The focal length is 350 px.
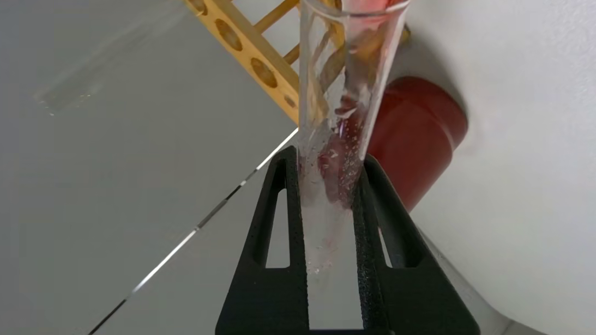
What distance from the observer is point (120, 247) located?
1.258 feet

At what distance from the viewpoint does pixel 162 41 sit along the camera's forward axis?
397mm

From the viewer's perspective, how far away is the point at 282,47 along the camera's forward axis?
0.373 metres

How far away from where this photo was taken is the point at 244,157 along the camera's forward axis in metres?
0.419

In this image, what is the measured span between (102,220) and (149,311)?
4.48 inches

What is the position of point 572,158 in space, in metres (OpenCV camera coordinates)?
(0.165, -0.005, 0.210)

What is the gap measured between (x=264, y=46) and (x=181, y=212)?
0.259m

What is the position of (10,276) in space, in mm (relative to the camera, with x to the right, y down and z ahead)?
(-301, 115, 360)

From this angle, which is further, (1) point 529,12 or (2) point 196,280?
(2) point 196,280

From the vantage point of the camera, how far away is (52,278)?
0.368 metres

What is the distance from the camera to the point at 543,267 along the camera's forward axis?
12.70 inches

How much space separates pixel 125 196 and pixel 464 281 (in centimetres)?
45.7

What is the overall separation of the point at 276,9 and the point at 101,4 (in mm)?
250

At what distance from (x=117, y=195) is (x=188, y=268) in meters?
0.114

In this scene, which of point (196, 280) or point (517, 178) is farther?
point (196, 280)

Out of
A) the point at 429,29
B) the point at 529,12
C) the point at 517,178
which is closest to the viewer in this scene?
the point at 529,12

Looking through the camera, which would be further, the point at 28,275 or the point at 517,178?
the point at 28,275

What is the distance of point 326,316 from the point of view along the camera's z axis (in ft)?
1.438

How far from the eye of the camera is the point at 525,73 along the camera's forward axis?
19.1 cm

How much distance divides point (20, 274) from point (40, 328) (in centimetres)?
6.1

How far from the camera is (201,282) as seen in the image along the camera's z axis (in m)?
0.403

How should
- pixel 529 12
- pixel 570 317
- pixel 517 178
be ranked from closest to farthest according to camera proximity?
pixel 529 12
pixel 517 178
pixel 570 317

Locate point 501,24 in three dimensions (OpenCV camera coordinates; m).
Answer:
(0.105, -0.074, 0.181)
